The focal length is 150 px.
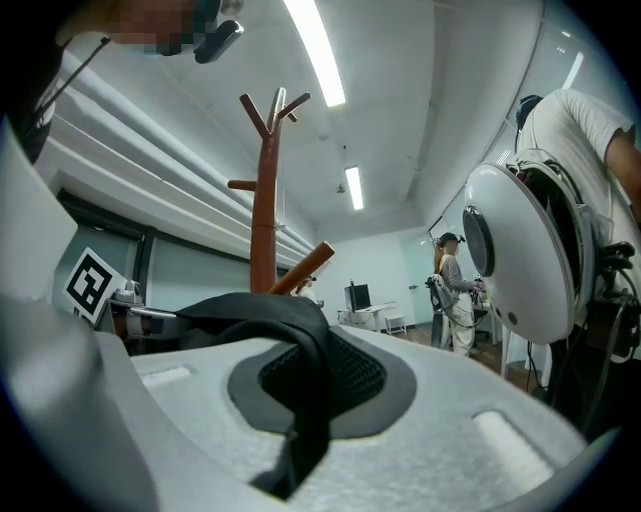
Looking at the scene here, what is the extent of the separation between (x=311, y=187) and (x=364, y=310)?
9.166 feet

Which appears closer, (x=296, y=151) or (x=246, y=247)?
(x=246, y=247)

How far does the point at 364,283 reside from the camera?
3.872m

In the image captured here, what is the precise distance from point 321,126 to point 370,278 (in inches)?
137.27

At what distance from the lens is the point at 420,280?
341.9 cm

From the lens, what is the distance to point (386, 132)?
6.758ft

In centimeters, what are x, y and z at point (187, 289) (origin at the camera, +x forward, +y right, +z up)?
(133.4, -150.5, -40.6)

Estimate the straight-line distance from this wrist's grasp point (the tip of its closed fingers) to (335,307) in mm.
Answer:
4104

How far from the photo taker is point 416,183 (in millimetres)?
3401

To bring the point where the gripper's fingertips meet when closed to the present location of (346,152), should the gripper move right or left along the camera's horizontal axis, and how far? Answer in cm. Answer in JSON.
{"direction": "right", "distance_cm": 42.9}

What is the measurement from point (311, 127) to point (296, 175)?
3.332 ft

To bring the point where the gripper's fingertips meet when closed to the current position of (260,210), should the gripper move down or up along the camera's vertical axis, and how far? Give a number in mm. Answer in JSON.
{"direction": "up", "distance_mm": 110}

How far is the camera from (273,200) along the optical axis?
203 millimetres

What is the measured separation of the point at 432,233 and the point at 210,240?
15.412ft

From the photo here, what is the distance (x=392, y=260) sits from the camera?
12.434ft

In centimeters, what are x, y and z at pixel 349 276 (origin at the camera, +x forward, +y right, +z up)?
(405.1, 71.5, -63.7)

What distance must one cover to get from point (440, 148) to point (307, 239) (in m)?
3.658

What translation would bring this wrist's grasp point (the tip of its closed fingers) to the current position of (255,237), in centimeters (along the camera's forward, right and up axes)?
(7.4, -7.7, 7.3)

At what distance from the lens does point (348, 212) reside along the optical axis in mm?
4392

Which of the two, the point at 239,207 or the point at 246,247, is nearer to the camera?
the point at 239,207

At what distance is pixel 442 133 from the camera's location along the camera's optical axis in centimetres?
178.0

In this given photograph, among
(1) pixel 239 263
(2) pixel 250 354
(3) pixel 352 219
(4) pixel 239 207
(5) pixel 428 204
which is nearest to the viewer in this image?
(2) pixel 250 354

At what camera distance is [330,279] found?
419.8cm

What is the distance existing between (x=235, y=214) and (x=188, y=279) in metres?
0.928

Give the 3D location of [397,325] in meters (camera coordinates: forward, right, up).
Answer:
(3.284, 1.819, -1.776)

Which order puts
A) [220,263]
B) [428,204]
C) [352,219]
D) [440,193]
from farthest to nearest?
[352,219] > [428,204] > [440,193] > [220,263]
